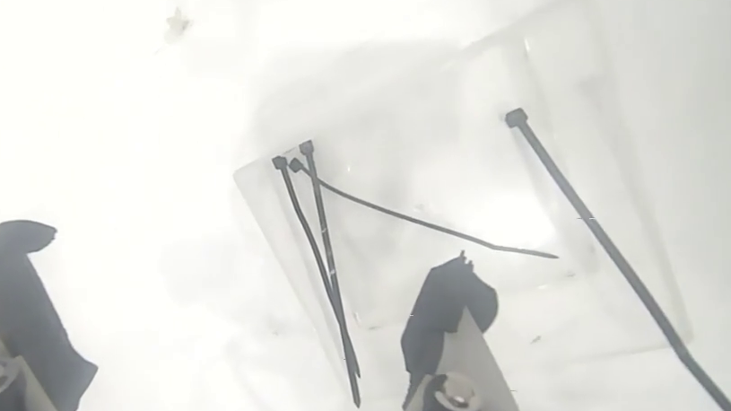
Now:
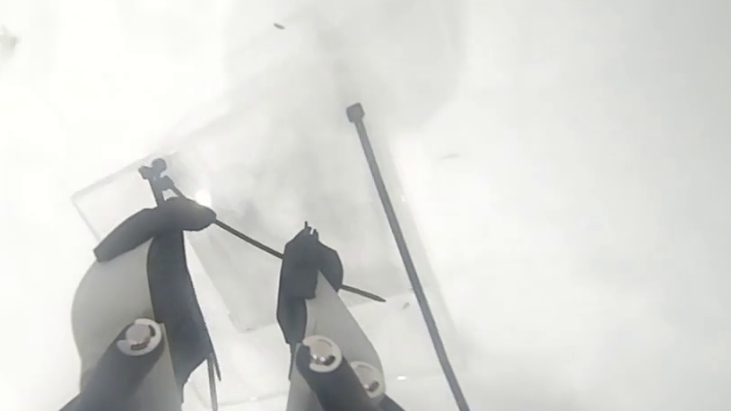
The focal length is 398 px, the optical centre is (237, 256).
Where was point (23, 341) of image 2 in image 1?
[96, 325]
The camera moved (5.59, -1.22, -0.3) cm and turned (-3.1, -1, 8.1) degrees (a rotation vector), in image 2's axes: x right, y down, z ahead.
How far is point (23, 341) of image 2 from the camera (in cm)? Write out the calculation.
Match in image 1: (96, 325)
Lens distortion: small
Corrected for the turn = (96, 325) rotated by (3.1, 1, -8.1) degrees = (114, 321)
Disparity in x = 114 - 23 = 91 px
Pixels from centre = 114 - 237 = -123 px
Depth = (focal length × move right - pixels from centre × move ahead) / disparity = (398 × 5.59 - (-123) × (-0.3)) / 91 = (2224.82 - 36.9) / 91 = 2187.92 / 91 = 24.0 cm
